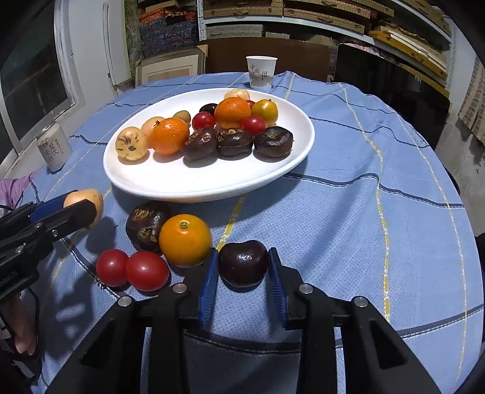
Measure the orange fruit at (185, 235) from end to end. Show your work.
Physical size ≈ 3.5 cm
Edges: (185, 213), (185, 267)
Size in pixels = 267 - 213 = 54 px
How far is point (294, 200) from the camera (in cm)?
16.7
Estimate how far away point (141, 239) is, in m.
0.12
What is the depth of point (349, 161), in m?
0.20
